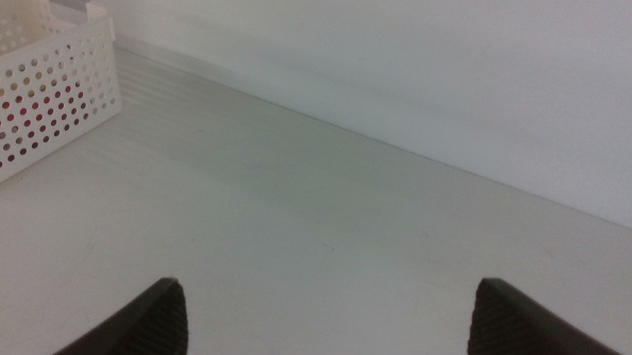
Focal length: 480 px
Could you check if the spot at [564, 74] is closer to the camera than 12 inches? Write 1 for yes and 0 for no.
0
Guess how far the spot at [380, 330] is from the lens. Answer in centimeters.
Maybe 43.7 centimeters.
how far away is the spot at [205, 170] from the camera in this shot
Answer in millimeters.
About 604 millimeters from the camera.
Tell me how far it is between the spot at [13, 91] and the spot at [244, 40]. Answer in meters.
About 0.303 meters, straight-line.
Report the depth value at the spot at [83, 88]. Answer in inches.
It's roughly 24.3 inches from the lens.
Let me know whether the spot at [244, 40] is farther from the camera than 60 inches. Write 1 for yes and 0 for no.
0
